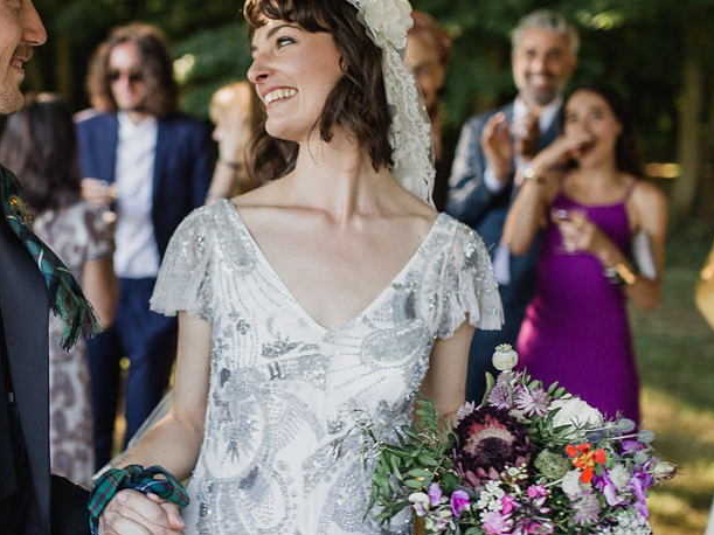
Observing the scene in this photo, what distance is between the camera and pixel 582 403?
7.82 feet

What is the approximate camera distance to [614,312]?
4880 millimetres

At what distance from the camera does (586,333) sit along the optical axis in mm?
4865

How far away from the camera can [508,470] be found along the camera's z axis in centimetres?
215

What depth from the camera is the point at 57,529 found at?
2.10 meters

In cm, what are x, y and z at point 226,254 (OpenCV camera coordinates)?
(-29, -3, 246)

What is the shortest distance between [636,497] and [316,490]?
65 cm

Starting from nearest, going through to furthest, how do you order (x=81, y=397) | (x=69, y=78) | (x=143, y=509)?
1. (x=143, y=509)
2. (x=81, y=397)
3. (x=69, y=78)

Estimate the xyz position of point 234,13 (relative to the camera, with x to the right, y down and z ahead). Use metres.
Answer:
(-1.53, -3.17, 13.70)

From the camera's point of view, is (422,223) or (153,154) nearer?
(422,223)

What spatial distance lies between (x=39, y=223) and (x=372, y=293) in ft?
8.99

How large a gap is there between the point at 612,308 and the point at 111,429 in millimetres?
2679

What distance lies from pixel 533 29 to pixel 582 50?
9.28 metres

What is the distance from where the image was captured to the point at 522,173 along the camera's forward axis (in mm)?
4968

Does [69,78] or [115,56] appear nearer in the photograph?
[115,56]

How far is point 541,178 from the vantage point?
15.8 ft

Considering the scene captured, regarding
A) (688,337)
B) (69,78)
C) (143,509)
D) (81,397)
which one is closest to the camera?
(143,509)

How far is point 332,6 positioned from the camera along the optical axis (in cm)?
258

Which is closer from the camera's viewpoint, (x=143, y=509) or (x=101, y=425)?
(x=143, y=509)

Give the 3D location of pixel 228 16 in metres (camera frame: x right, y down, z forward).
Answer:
(-1.67, -3.24, 14.21)

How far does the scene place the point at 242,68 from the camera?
12.8 m

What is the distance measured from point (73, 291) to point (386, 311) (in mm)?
708

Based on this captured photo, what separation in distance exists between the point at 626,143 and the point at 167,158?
2.45m
